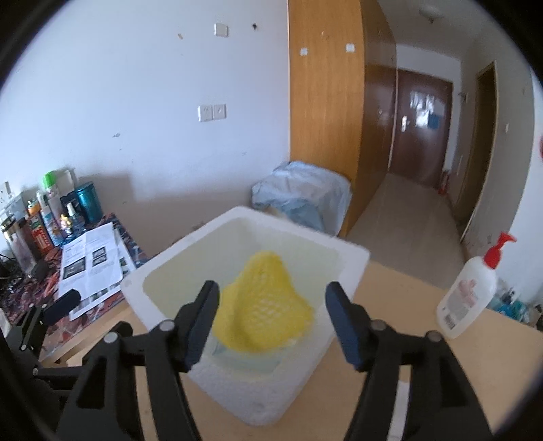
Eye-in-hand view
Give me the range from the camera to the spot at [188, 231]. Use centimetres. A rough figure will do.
112

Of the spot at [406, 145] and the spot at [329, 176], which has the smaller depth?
spot at [329, 176]

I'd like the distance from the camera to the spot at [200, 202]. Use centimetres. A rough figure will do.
112

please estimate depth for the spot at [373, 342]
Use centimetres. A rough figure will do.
7

